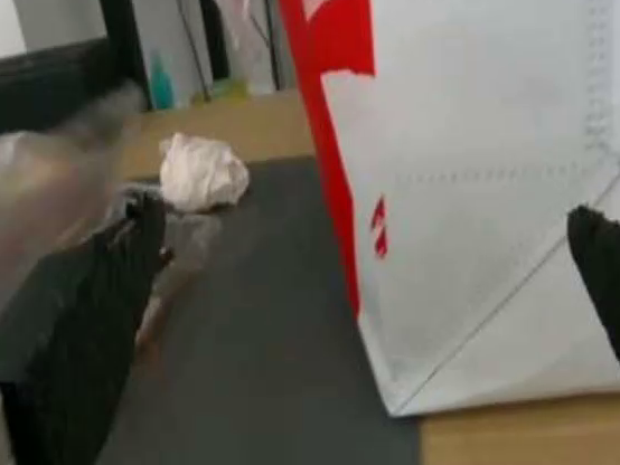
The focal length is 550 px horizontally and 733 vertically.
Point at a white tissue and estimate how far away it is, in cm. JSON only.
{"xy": [203, 174], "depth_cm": 50.9}
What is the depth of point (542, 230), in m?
0.243
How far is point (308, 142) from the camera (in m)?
0.628
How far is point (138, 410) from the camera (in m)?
0.334
